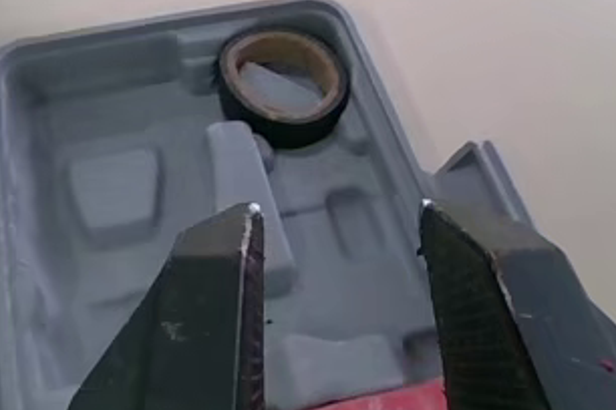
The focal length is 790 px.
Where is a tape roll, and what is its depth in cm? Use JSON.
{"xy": [280, 51], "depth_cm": 26.4}
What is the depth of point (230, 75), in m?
0.250
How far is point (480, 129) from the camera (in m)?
0.259
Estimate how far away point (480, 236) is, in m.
0.081
